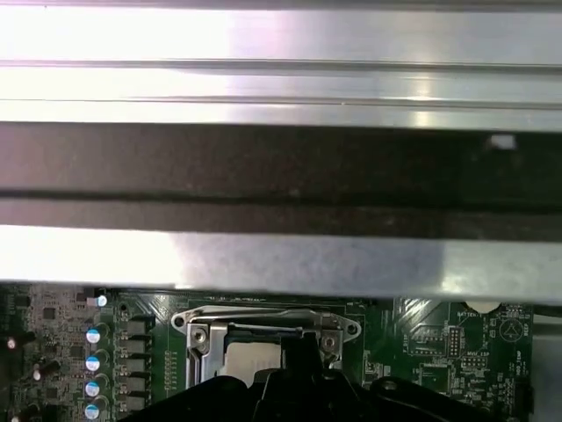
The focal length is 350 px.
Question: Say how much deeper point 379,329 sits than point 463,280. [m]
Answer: Close to 0.072 m.

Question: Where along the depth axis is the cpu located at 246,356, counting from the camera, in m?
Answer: 0.182 m, roughly.

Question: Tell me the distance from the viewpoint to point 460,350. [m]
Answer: 0.185 m.

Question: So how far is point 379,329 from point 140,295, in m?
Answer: About 0.132 m.

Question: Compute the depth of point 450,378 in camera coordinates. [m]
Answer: Its depth is about 0.186 m.

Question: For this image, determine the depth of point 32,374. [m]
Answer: Its depth is about 0.193 m.

